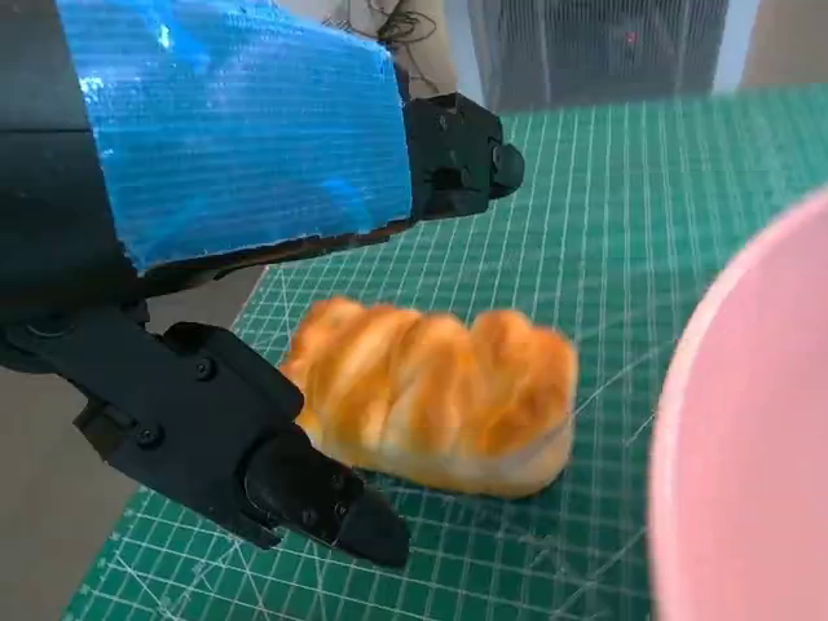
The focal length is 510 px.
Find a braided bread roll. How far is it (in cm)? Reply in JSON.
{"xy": [427, 400], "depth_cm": 16.2}
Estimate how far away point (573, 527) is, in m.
0.163
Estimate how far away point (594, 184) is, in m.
0.271
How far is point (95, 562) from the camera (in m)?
0.199
